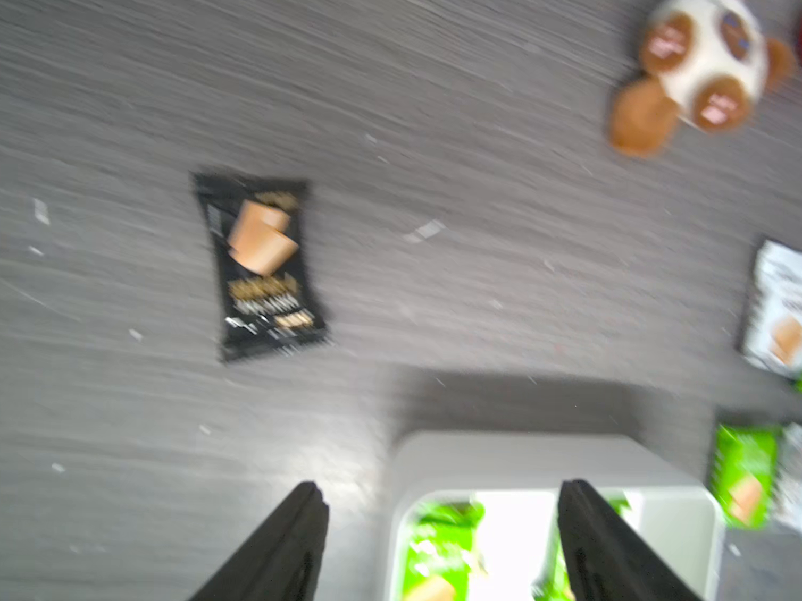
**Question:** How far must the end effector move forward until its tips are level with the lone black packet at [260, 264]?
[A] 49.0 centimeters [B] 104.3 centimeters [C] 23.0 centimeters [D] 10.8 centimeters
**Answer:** D

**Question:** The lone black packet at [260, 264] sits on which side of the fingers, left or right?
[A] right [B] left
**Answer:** B

